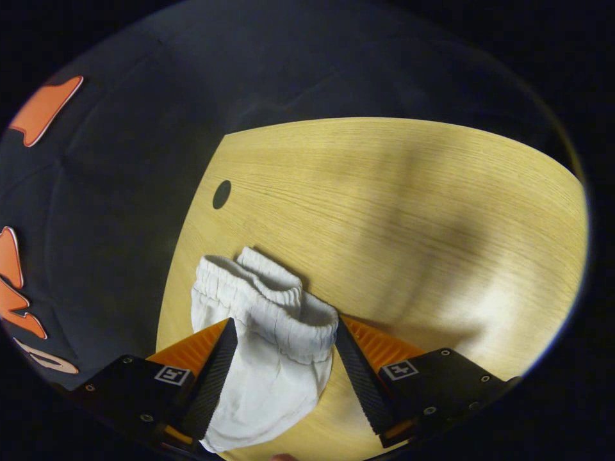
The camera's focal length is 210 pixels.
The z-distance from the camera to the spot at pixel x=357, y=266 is 13.4 cm.
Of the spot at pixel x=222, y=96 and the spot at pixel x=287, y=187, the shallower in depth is the spot at pixel x=287, y=187.
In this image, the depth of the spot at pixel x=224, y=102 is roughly 33.0 cm.
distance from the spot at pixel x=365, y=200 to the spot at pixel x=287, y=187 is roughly 8.4 cm
